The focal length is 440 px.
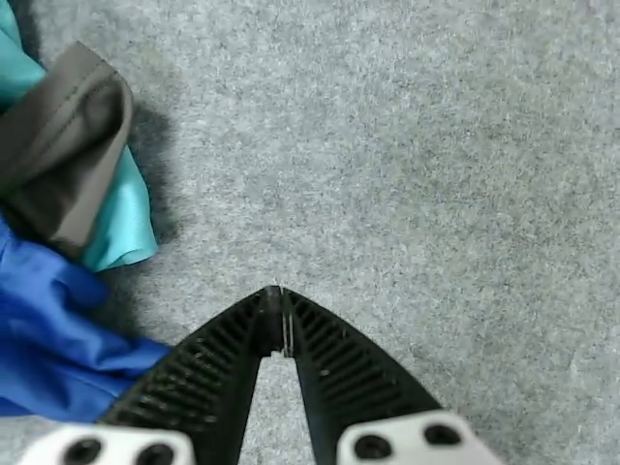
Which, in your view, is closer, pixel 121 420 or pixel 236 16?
pixel 121 420

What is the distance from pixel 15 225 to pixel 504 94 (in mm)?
227

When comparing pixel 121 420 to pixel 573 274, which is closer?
pixel 121 420

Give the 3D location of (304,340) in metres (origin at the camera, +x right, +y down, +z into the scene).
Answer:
(0.001, 0.028, 0.108)

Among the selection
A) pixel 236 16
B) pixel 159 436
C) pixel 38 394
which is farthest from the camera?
pixel 236 16

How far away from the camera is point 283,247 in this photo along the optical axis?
0.213 m

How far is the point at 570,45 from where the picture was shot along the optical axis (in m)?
0.213

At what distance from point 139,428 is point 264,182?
14.6 centimetres

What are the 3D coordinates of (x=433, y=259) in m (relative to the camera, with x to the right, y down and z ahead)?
(0.066, 0.016, 0.215)

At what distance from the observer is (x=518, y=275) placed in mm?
216

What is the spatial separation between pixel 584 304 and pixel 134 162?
22.6cm

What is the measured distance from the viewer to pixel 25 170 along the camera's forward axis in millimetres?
180

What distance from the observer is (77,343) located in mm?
178

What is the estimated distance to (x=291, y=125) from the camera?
0.211 m

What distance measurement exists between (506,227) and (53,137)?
0.206 m

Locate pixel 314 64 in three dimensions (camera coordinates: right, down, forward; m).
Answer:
(0.007, -0.077, 0.210)

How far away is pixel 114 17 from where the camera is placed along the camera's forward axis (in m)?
0.211

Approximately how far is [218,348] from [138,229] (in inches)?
4.32

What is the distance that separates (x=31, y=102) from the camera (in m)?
0.175

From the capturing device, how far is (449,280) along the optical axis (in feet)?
0.707

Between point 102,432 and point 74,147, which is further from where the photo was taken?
point 74,147

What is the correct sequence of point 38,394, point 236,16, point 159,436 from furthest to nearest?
point 236,16
point 38,394
point 159,436

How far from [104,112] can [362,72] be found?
11.7 centimetres
